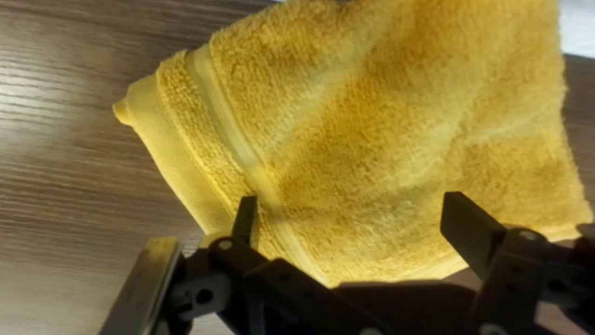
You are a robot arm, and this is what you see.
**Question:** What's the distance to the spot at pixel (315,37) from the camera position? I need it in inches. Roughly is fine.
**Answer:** 5 in

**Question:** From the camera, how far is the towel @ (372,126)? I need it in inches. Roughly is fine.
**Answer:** 6 in

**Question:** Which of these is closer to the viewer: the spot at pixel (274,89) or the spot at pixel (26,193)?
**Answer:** the spot at pixel (274,89)

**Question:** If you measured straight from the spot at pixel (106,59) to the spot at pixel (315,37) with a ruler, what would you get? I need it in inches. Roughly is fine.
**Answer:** 4 in

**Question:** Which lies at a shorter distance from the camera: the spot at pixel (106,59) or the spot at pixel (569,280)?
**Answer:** the spot at pixel (569,280)

